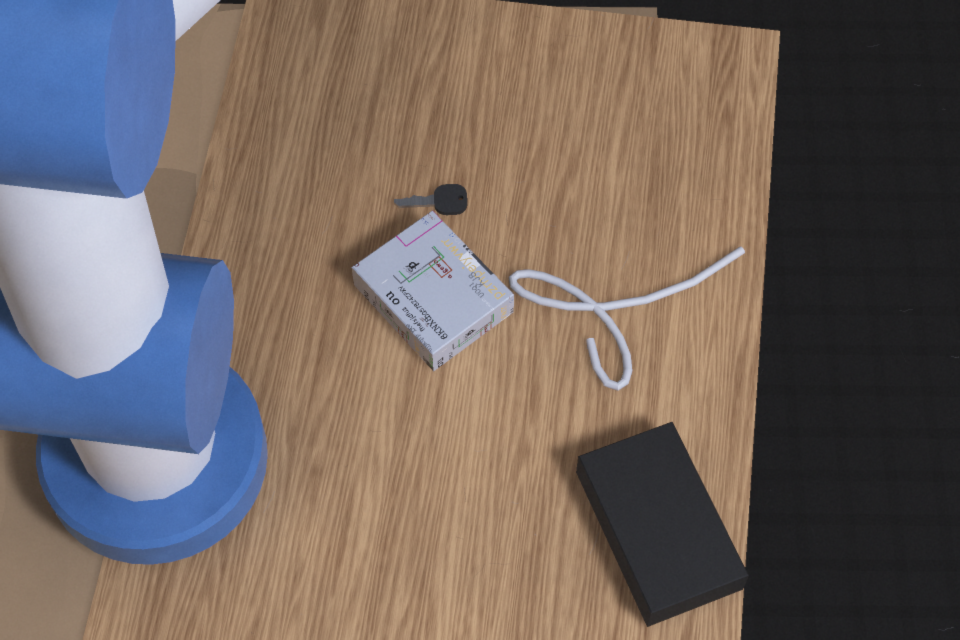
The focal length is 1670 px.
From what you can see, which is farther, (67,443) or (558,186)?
(558,186)

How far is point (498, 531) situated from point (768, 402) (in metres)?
0.97

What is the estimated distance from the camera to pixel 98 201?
772 millimetres

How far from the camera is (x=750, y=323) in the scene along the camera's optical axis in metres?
1.13

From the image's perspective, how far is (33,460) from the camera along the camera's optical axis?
3.544ft

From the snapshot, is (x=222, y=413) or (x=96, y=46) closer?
(x=96, y=46)

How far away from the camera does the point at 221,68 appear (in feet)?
4.03

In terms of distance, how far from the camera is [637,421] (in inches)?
42.96

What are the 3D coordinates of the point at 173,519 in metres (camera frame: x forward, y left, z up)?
(1.022, 0.187, -0.122)

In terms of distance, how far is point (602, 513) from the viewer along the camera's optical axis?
1.04 metres

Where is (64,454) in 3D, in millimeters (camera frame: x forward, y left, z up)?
(1042, 259, -84)

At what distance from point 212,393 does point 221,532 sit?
132 millimetres

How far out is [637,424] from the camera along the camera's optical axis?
1090 mm

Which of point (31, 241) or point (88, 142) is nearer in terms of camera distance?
point (88, 142)

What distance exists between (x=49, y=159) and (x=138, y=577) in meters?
0.41

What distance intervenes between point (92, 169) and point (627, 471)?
45.5 centimetres

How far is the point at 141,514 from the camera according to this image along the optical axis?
1023mm
